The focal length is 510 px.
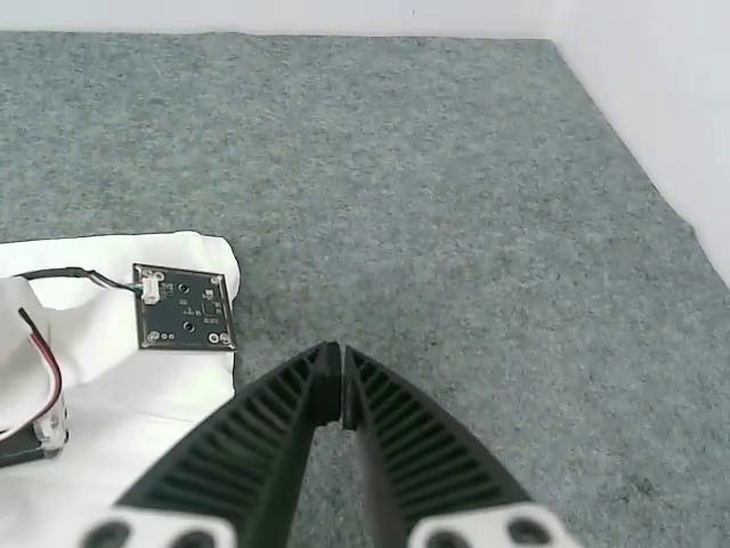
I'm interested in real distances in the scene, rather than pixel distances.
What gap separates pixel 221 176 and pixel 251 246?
7.0 cm

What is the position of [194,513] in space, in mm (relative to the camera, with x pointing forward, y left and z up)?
(81, 28, -37)

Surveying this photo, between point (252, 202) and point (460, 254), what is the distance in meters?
0.17

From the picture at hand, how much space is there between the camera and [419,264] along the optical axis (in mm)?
405

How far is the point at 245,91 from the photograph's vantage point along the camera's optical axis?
46.7cm

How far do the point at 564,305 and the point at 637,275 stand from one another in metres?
0.08

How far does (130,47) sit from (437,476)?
1.662 ft

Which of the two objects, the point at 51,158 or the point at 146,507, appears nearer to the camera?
the point at 146,507

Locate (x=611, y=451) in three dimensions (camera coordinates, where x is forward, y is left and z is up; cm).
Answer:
(35.5, -16.2, -12.1)

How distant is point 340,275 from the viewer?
0.39m

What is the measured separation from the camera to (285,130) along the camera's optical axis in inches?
17.78

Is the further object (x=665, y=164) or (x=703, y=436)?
(x=665, y=164)

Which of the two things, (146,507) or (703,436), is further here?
(703,436)

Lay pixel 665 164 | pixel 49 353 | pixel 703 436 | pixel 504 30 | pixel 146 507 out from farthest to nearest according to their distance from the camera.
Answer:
pixel 504 30
pixel 665 164
pixel 703 436
pixel 49 353
pixel 146 507

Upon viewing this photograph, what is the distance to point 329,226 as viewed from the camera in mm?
406

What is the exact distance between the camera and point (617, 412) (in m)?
0.37

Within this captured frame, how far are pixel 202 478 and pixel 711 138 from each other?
1.722 ft

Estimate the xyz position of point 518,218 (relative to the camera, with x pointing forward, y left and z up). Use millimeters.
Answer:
(451, -125, 49)

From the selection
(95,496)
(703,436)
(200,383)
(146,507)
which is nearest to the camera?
(146,507)

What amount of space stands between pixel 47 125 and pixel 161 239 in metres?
0.14

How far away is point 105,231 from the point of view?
367 millimetres

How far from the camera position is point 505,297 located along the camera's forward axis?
40.5 cm

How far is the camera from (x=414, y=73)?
1.736 ft
